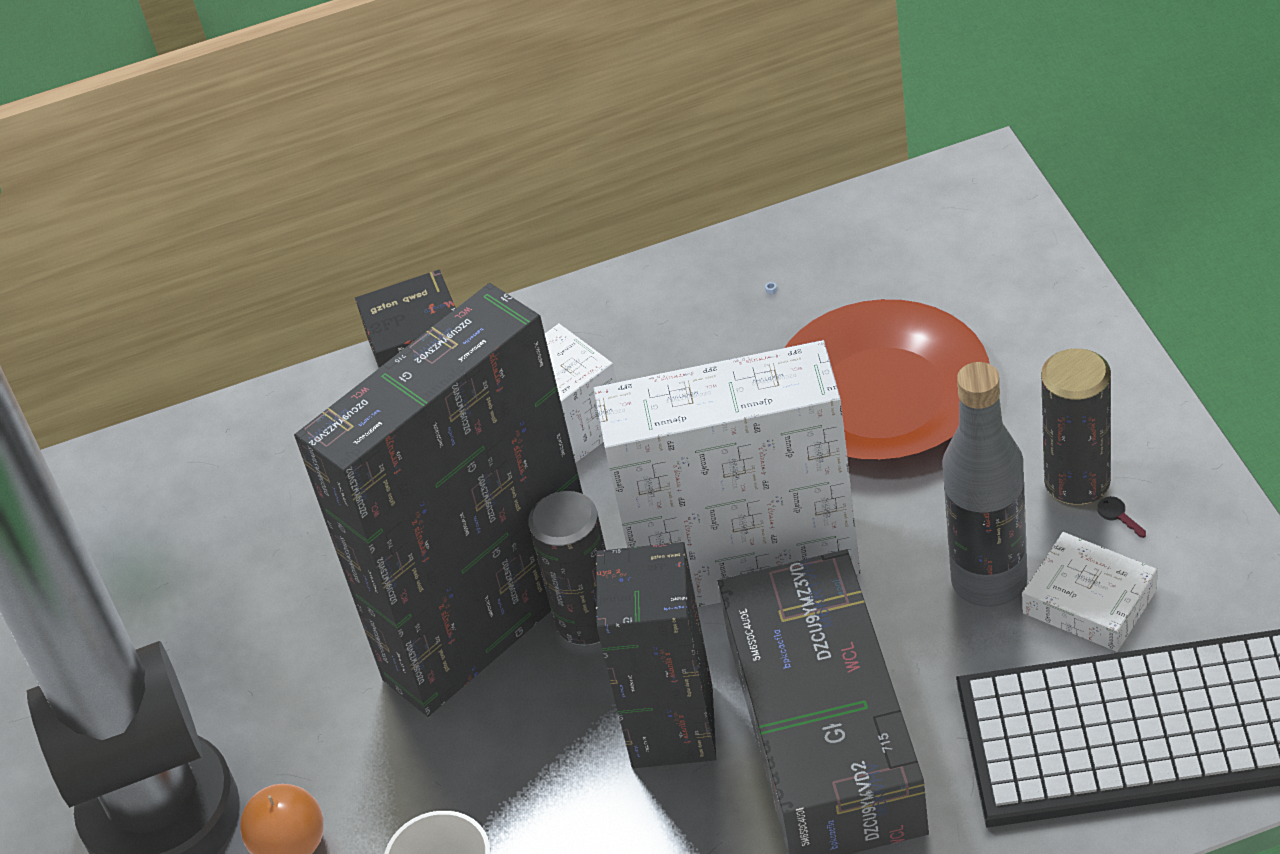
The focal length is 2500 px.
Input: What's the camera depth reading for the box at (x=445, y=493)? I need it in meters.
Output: 1.8
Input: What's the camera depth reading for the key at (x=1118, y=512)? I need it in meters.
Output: 2.0
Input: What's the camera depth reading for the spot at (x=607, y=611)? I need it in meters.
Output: 1.8
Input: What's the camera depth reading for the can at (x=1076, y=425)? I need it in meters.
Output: 1.9
